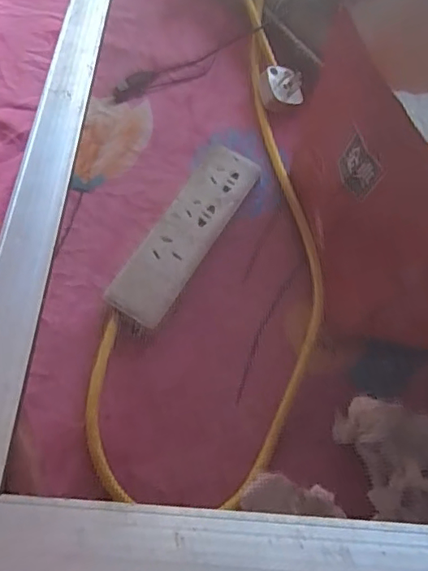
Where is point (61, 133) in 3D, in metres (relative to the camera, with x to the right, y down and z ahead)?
(-0.087, -0.086, 0.295)

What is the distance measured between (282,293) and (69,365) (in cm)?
19.3

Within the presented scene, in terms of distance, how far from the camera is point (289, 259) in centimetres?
49.1

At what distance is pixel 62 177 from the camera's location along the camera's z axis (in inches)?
10.97

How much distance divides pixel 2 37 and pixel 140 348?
394mm

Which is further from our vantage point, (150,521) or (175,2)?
(175,2)

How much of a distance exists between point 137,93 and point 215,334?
278 millimetres

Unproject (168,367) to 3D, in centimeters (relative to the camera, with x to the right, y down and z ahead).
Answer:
(-3.8, 6.7, 45.0)

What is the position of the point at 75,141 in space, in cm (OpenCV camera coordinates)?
(-7.8, -8.1, 29.4)

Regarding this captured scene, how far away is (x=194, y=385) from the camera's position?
0.449 metres

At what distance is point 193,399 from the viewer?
44.6cm

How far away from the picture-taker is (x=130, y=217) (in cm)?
50.4

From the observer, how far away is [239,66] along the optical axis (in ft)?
1.830

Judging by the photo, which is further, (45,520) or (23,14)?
(23,14)

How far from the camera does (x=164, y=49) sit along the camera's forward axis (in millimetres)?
593

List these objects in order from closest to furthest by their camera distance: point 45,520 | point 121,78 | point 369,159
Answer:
1. point 45,520
2. point 369,159
3. point 121,78

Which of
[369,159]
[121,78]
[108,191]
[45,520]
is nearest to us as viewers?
[45,520]

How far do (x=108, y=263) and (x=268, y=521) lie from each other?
1.068 ft

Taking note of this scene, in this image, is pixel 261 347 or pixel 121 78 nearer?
pixel 261 347

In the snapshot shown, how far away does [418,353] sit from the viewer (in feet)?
1.447

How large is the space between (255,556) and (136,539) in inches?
1.65

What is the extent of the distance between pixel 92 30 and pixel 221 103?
0.760ft

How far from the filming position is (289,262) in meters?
0.490
